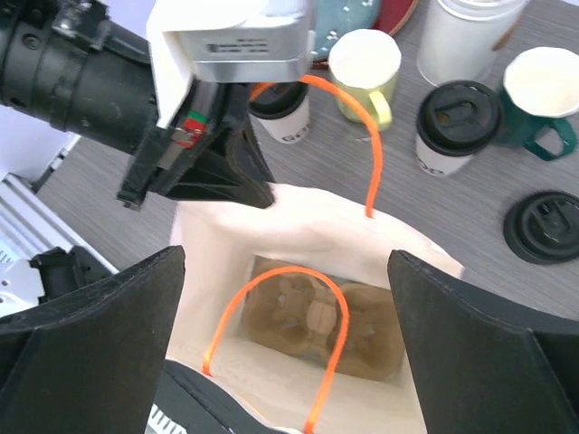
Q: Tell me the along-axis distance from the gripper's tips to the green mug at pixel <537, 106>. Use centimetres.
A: About 24.9 centimetres
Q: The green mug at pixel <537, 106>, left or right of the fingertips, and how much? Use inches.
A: 10.4 inches to the right
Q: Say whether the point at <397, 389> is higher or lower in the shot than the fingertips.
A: Lower
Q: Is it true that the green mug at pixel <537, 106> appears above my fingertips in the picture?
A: Yes
